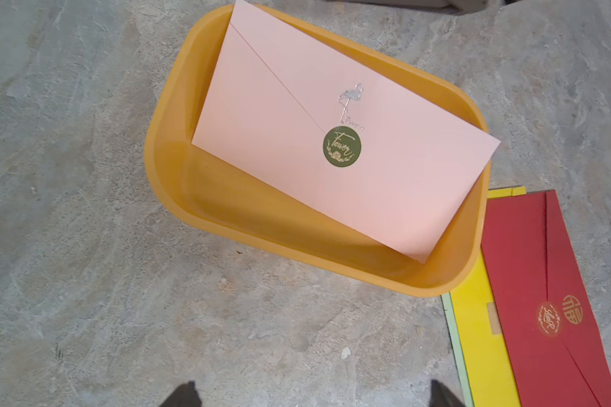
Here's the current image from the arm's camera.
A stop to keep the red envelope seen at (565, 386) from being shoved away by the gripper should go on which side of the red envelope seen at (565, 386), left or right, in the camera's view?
right
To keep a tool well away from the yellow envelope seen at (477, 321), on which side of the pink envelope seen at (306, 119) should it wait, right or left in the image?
left
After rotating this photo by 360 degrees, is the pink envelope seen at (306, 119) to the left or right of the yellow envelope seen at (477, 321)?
left
